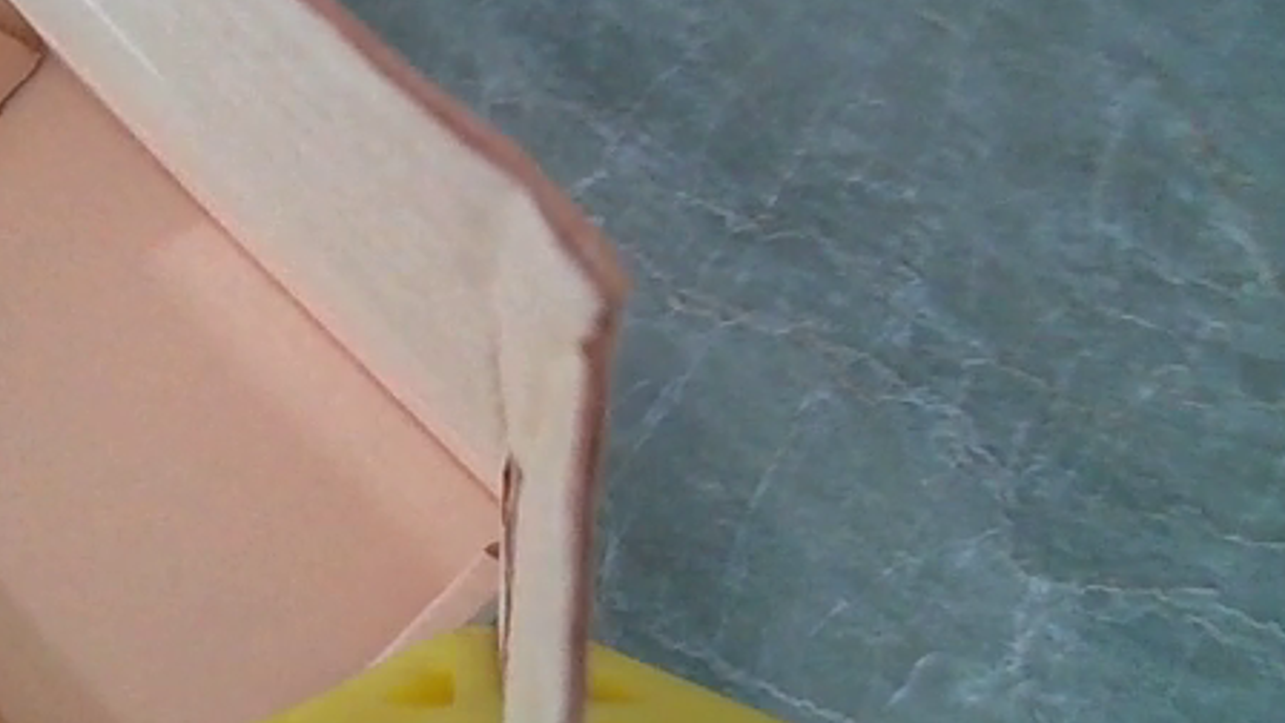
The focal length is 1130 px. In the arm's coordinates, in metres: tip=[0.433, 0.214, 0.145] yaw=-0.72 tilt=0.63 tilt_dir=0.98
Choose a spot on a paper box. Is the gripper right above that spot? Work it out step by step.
Paper box: at (116, 365)
Spot straight below the gripper: (575, 560)
Offset right in the image ≈ -0.090 m
Offset up in the image ≈ 0.036 m
Image right, in the arm's axes = (cos(yaw), sin(yaw)) = (cos(-0.72), sin(-0.72)) = (0.752, -0.659)
Image up, in the arm's axes = (-sin(yaw), cos(yaw)) = (0.659, 0.752)
Move = offset right × image right + offset up × image up = -0.090 × (0.752, -0.659) + 0.036 × (0.659, 0.752) = (-0.044, 0.086) m
Target = tip + move = (0.433, 0.214) + (-0.044, 0.086) = (0.389, 0.300) m
Distance to move = √((-0.044)² + 0.086²) = 0.097 m
Lined up (within 0.02 m)? 0.097 ≥ 0.02, so no
